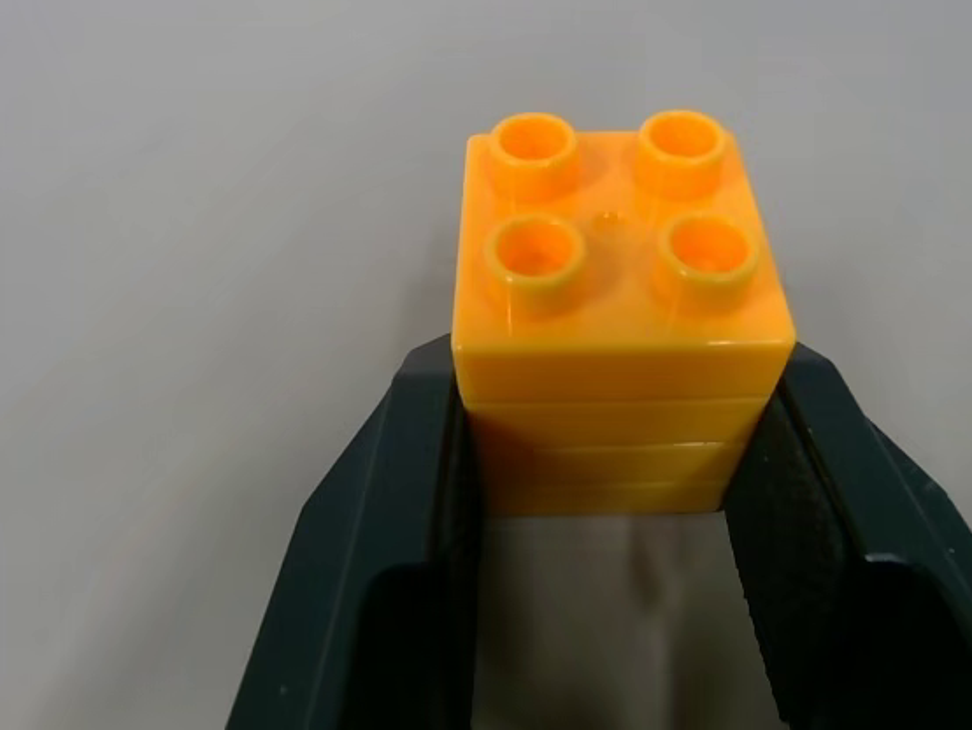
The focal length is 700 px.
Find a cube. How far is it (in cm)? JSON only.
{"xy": [618, 309], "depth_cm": 6.6}
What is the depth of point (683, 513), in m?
0.089
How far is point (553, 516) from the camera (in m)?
0.088
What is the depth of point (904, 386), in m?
0.099
